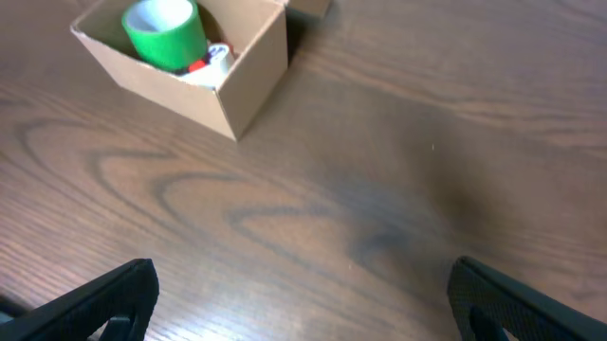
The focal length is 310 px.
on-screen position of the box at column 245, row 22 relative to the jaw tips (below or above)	above
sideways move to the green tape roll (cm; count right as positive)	-17
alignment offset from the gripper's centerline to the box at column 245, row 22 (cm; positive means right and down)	-8, -8
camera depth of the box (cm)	40
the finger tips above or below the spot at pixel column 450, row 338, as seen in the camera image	above
